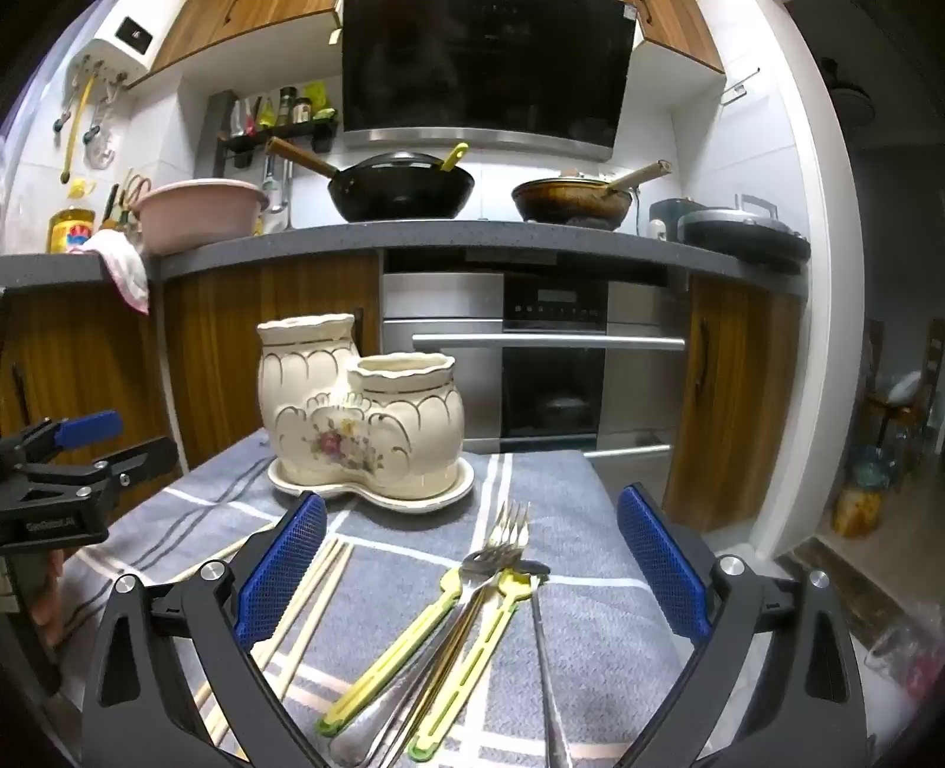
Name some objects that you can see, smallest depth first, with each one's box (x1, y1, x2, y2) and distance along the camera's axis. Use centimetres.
yellow green handled utensil: [317, 568, 462, 737], 12.1 cm
wooden chopstick: [237, 543, 353, 759], 12.3 cm
wooden chopstick: [195, 536, 340, 731], 12.9 cm
white ceramic utensil holder: [258, 314, 464, 499], 23.9 cm
white ceramic tray: [268, 457, 474, 515], 28.3 cm
black electric griddle: [676, 196, 811, 269], 54.4 cm
stainless steel oven: [382, 272, 688, 499], 63.8 cm
black wok: [266, 137, 475, 222], 67.0 cm
brown frying pan: [512, 160, 672, 230], 75.3 cm

